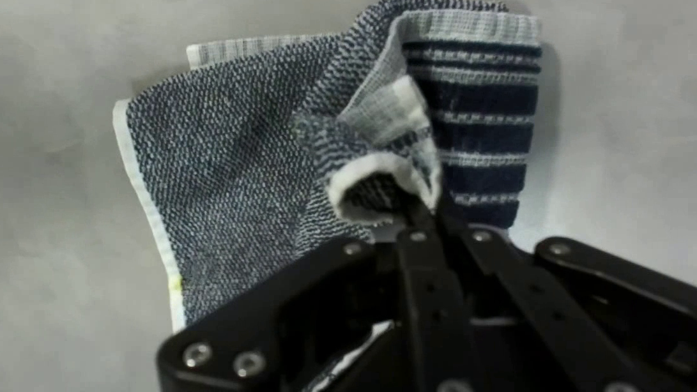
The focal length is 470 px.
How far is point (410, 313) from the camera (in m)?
0.090
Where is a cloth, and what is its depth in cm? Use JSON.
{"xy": [384, 129], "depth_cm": 20.0}
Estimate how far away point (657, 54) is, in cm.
23.7
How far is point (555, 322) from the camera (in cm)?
8.7
